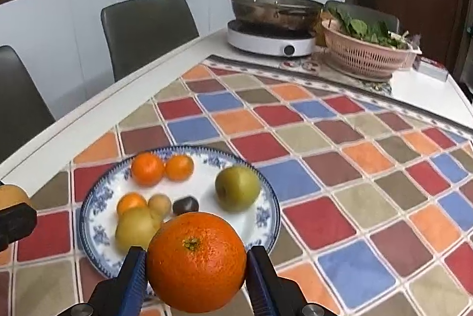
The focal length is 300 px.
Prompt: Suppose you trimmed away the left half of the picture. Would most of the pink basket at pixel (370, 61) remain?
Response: Yes.

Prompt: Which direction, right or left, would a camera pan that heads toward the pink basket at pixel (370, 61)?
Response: Right.

